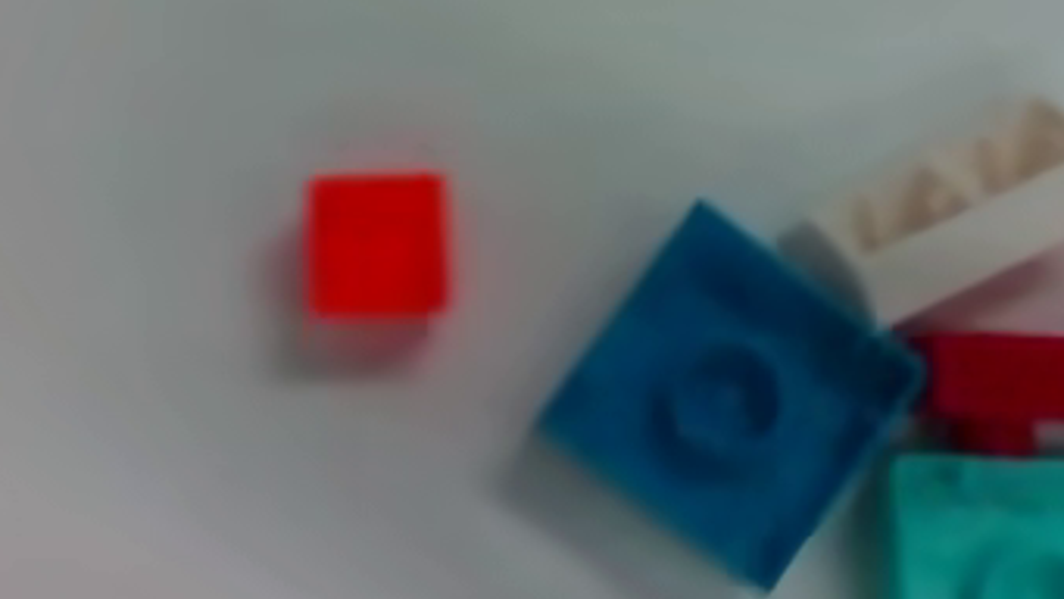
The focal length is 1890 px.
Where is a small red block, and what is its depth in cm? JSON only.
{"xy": [375, 229], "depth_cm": 21.1}
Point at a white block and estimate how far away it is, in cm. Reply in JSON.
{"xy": [1000, 194], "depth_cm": 20.9}
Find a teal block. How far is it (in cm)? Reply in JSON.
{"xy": [1043, 572], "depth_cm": 20.9}
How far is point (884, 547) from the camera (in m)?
0.214
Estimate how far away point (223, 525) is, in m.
0.218
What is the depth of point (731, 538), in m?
0.208
